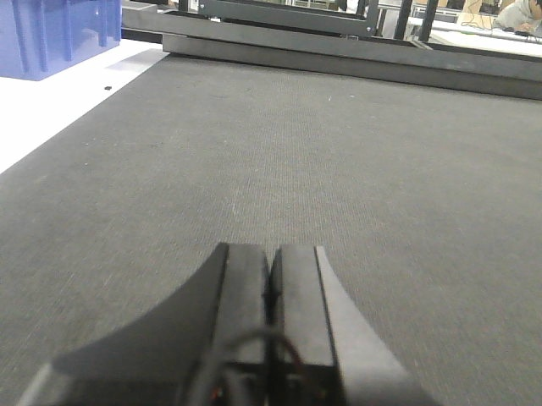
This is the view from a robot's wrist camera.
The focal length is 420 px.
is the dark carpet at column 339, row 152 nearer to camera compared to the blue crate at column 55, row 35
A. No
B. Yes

B. Yes

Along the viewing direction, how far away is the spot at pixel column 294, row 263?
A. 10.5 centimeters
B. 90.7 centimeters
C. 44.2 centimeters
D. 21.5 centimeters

A. 10.5 centimeters

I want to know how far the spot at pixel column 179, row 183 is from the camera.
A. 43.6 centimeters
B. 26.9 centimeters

A. 43.6 centimeters

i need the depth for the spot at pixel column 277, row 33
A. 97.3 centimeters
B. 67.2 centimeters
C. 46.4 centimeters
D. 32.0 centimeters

A. 97.3 centimeters

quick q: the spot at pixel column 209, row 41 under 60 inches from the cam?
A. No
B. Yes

B. Yes

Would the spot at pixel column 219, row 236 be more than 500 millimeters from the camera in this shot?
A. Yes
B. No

B. No

